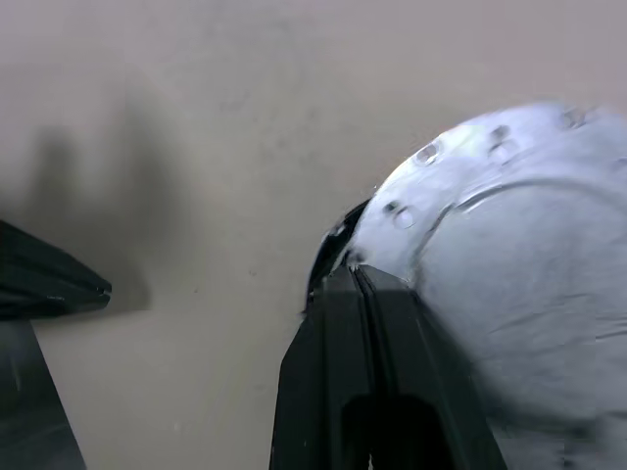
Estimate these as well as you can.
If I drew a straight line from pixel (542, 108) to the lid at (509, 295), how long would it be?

approx 4.6 centimetres

